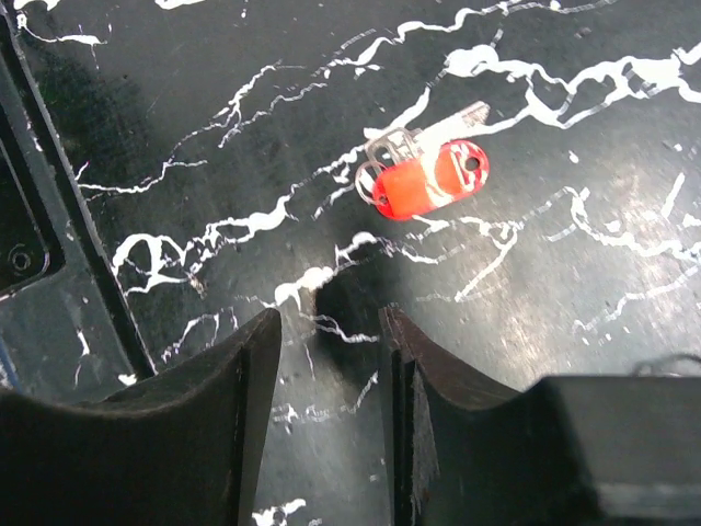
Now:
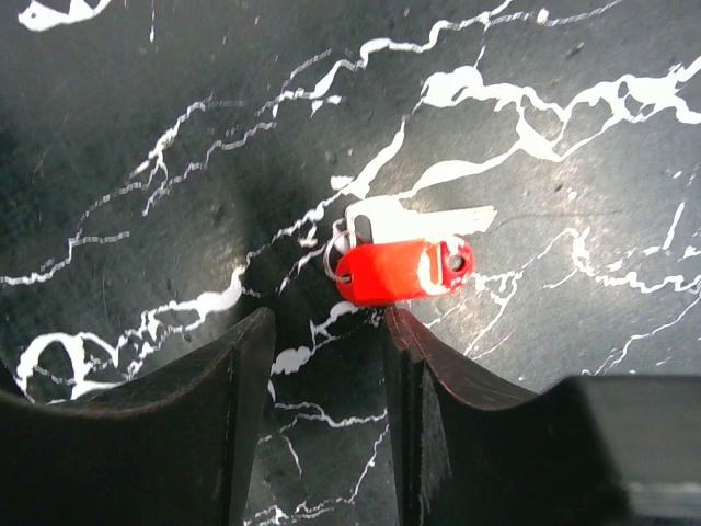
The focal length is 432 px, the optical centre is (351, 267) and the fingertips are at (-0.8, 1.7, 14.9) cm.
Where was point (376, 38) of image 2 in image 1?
[410, 21]
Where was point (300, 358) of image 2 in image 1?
[324, 276]
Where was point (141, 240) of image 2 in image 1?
[215, 167]
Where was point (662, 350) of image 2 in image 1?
[657, 311]
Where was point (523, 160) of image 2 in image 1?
[531, 125]
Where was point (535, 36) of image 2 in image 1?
[547, 22]
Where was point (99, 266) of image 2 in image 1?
[181, 185]
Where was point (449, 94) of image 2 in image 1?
[469, 67]
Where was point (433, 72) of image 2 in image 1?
[455, 49]
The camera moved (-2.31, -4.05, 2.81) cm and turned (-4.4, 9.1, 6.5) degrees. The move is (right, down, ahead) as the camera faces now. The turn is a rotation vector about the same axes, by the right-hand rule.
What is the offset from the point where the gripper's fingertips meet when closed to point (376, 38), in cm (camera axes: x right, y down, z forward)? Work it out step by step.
In image 1: (410, 21)
Lens distortion: small
With the camera's turn undone = (410, 21) rotated by (4.4, -9.1, -6.5) degrees = (311, -25)
Shift in x = 311 - 376 = -65 px
Pixels from centre = 311 - 351 = -40 px
Depth = (focal length * move right - pixels from centre * move ahead) / shift = (432 * (-2.31) - (-40) * 2.81) / (-65) = (-997.92 - (-112.4)) / (-65) = -885.52 / (-65) = 13.6 cm
Right of the camera = (x - centre x) * depth / focal length = (376 - 351) * 13.6 / 432 = 0.8 cm
Down from the camera = (y - centre y) * depth / focal length = (38 - 267) * 13.6 / 432 = -7.2 cm
From the fingertips = (right, down, depth) - fingertips = (0.8, -7.2, 13.6) - (-0.8, 1.7, 14.9) = (1.6, -8.9, -1.3) cm
Between the fingers? no
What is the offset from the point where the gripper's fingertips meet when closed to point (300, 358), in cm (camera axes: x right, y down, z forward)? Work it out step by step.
In image 1: (324, 276)
Lens distortion: small
With the camera's turn undone = (324, 276) rotated by (4.4, -9.1, -6.5) degrees = (253, 250)
Shift in y = 250 - 358 = -108 px
Pixels from centre = 250 - 267 = -17 px
Depth = (focal length * move down - pixels from centre * move ahead) / shift = (432 * (-4.05) - (-17) * 2.81) / (-108) = (-1749.6 - (-47.77)) / (-108) = -1701.83 / (-108) = 15.8 cm
Right of the camera = (x - centre x) * depth / focal length = (300 - 351) * 15.8 / 432 = -1.9 cm
Down from the camera = (y - centre y) * depth / focal length = (358 - 267) * 15.8 / 432 = 3.3 cm
From the fingertips = (right, down, depth) - fingertips = (-1.9, 3.3, 15.8) - (-0.8, 1.7, 14.9) = (-1.1, 1.6, 0.9) cm
Between the fingers? maybe
